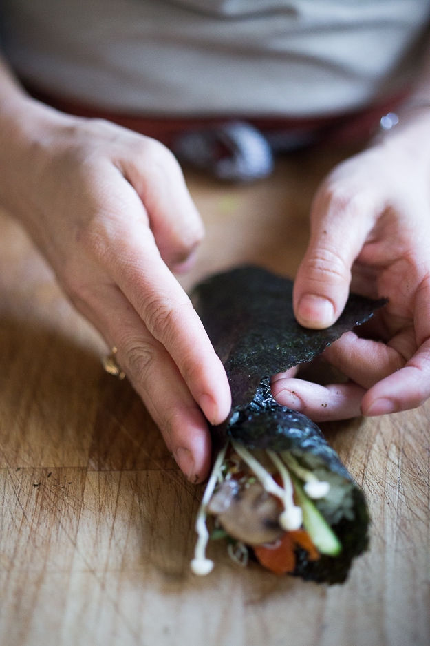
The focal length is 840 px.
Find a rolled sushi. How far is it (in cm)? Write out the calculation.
Position in the image: (274, 440)
Edge pixels: (252, 266), (293, 575)
Size in the image = sqrt((293 - 252)^2 + (575 - 266)^2) = 312 px
Physical size ≈ 11.5 cm
Distance = focal length * physical size / size in the image = 840 * 11.5 / 312 = 31.0 cm
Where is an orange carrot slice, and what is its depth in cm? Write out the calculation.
Position in the image: (285, 551)
Edge pixels: (259, 560), (312, 543)
Size in the image = sqrt((312 - 259)^2 + (560 - 543)^2) = 56 px
Physical size ≈ 2.1 cm
Distance = focal length * physical size / size in the image = 840 * 2.1 / 56 = 31.5 cm
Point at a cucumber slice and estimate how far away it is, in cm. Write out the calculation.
Position in the image: (316, 524)
Edge pixels: (290, 473), (334, 556)
Size in the image = sqrt((334 - 290)^2 + (556 - 473)^2) = 94 px
Physical size ≈ 3.3 cm
Distance = focal length * physical size / size in the image = 840 * 3.3 / 94 = 29.5 cm
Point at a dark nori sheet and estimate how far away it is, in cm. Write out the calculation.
Position in the image: (263, 355)
Edge pixels: (239, 269), (343, 580)
Size in the image = sqrt((343 - 239)^2 + (580 - 269)^2) = 328 px
Physical size ≈ 13.6 cm
Distance = focal length * physical size / size in the image = 840 * 13.6 / 328 = 34.8 cm
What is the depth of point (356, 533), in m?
0.30
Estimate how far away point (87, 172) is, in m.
0.38
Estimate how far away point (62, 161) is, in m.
0.40
